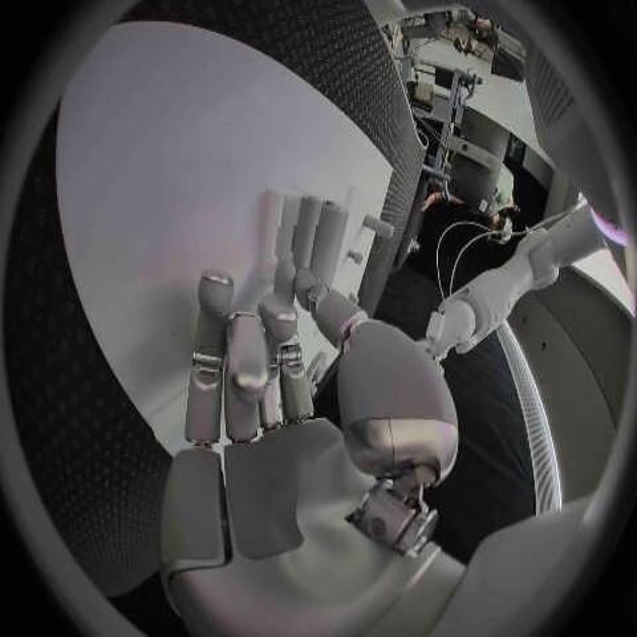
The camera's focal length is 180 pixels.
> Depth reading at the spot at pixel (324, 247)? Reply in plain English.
It's about 14.0 cm away.
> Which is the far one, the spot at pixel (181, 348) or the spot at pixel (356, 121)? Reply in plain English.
That's the spot at pixel (356, 121).
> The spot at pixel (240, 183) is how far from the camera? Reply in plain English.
Depth: 8.8 cm.
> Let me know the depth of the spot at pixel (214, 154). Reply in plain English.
Roughly 6.7 cm from the viewpoint.
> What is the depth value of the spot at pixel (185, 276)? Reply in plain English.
It's 8.3 cm away.
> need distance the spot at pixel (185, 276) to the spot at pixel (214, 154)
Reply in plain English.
They're about 5.5 cm apart.
